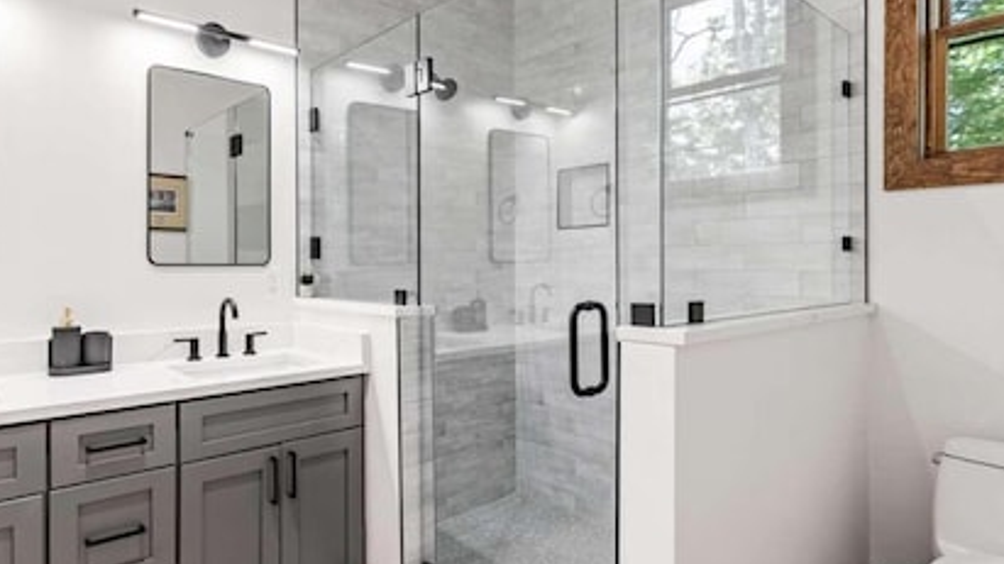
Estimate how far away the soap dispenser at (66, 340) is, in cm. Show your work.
Edges: (65, 307), (64, 373)
True span: about 21.9 cm
Span in pixels = sqrt((65 - 64)^2 + (373 - 307)^2) = 66 px
Focal length: about 650 px
Distance from the camera = focal length * true span / span in pixels = 650 * 21.9 / 66 = 215.7 cm
